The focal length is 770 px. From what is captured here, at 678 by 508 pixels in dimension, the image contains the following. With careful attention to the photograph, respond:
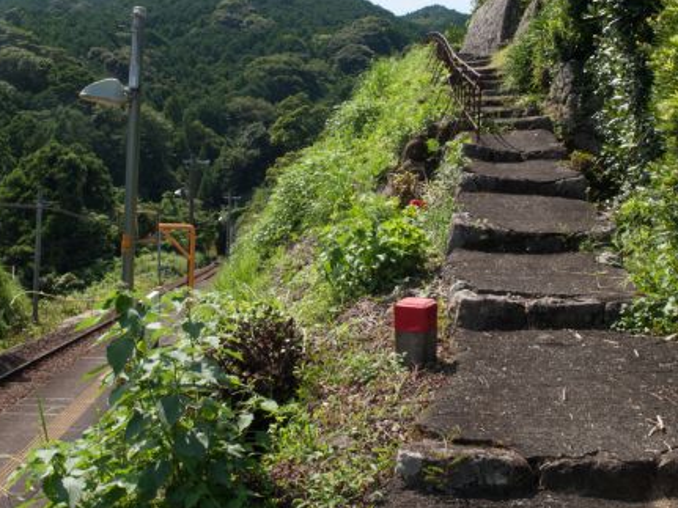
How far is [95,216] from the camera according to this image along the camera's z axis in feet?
133

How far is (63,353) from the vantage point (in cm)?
1711

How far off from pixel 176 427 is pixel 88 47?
66949 mm

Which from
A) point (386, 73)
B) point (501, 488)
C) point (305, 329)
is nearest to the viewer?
point (501, 488)

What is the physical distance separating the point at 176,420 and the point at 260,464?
755mm

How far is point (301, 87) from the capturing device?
64.1m

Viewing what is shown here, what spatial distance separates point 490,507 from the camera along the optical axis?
3.48m

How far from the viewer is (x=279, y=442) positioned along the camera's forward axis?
4.12 m

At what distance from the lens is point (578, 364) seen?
461 cm

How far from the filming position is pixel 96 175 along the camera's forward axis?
147 ft

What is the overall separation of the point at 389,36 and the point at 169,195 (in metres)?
23.8

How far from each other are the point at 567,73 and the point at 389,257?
186 inches

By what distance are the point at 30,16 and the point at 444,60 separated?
73.2m

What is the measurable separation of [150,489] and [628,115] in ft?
17.6

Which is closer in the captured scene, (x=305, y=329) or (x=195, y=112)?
(x=305, y=329)

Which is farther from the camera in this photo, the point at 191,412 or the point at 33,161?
the point at 33,161

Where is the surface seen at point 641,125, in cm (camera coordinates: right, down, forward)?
(259, -111, 655)

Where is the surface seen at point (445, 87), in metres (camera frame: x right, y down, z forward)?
(1.80, -2.80, 12.77)

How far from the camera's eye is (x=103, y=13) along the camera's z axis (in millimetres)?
75258

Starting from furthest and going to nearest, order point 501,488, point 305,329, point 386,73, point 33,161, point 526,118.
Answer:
point 33,161 → point 386,73 → point 526,118 → point 305,329 → point 501,488

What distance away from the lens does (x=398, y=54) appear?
76.1 ft

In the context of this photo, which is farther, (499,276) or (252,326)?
(499,276)

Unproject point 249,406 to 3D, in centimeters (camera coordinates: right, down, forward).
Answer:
(-48, 80, 419)
